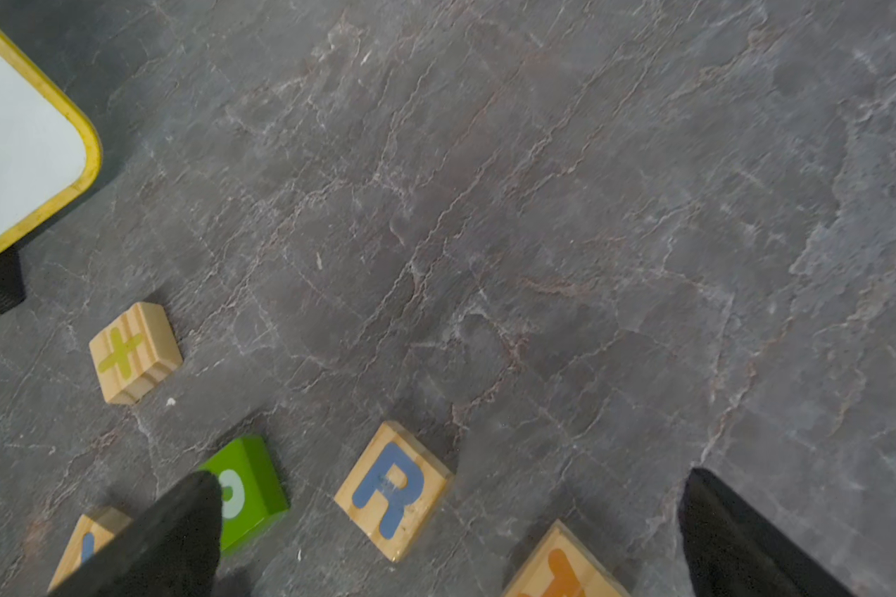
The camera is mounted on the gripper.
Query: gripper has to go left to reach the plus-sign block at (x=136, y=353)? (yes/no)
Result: Yes.
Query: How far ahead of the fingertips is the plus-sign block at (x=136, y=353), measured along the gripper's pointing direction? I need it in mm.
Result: 97 mm.
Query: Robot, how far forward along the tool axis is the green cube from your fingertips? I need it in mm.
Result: 51 mm.
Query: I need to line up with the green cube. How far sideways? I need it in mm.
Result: 73 mm to the left.
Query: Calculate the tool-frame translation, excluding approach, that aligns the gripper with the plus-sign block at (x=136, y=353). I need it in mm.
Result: 137 mm to the left / 43 mm down.
